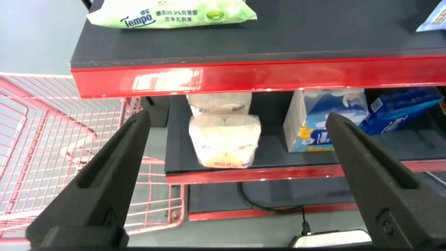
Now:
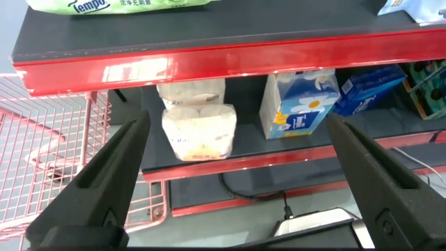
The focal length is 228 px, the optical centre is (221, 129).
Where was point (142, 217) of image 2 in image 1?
[160, 218]
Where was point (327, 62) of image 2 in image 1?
[355, 82]
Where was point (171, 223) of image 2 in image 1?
[187, 227]
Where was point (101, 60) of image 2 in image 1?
[143, 70]
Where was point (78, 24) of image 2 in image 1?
[127, 36]
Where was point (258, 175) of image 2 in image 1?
[277, 187]
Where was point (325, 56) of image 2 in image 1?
[353, 76]
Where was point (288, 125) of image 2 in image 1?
[312, 140]
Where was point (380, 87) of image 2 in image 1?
[412, 107]
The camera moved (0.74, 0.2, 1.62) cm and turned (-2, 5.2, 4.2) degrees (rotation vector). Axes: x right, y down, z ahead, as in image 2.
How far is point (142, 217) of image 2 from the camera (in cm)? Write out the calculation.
Same point in image 1: (160, 218)
Lens distortion: small
With the camera's turn undone = (160, 218) rotated by (2, -5.2, -4.2) degrees = (145, 216)
Disparity in x = 145 - 142 = 3 px, too small to triangulate
Depth ≈ 100.7 cm
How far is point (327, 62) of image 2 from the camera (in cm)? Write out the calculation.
Same point in image 1: (355, 82)
Lens distortion: small
With the camera's turn undone = (355, 82) rotated by (2, -5.2, -4.2) degrees = (326, 67)
Disparity in y = 67 - 62 = 5 px, too small to triangulate
Depth ≈ 26.8 cm
